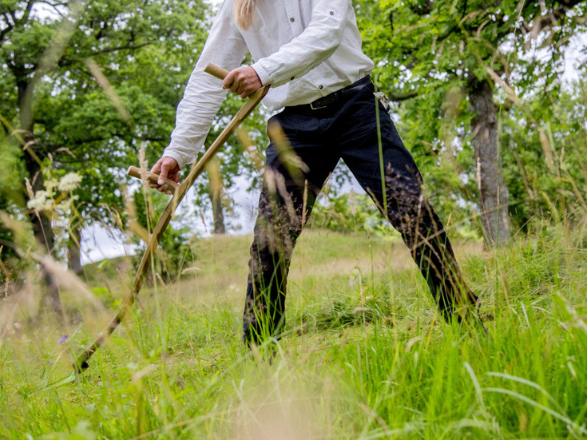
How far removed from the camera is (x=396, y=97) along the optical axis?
879 centimetres

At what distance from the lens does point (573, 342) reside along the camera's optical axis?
130 cm

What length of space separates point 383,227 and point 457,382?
4.39 feet

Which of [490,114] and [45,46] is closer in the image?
[490,114]

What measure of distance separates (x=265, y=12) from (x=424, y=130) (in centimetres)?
629

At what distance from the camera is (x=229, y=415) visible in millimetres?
1300

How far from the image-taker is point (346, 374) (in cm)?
146

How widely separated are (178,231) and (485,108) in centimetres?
750

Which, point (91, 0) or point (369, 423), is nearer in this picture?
point (369, 423)

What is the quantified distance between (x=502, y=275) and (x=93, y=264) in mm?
1364

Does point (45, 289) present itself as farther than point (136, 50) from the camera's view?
No

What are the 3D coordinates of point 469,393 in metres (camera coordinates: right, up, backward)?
(0.41, -0.41, -1.17)

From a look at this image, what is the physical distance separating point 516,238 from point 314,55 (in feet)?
8.12

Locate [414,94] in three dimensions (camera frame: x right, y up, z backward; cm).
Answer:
(213, 221, -881)

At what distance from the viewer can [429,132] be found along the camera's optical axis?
7988 millimetres

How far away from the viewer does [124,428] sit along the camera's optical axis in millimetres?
1212

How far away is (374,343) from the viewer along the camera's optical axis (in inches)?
65.0

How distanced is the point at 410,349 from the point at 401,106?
10205 mm

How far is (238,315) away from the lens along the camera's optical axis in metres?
2.87

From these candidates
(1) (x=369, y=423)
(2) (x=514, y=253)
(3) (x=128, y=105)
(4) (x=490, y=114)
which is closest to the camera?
(1) (x=369, y=423)

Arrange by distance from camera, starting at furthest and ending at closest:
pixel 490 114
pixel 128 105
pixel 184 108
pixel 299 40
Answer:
pixel 128 105 > pixel 490 114 > pixel 184 108 > pixel 299 40

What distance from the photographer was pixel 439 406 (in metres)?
1.27

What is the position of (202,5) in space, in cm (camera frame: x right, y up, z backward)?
(-281, 662, -1511)
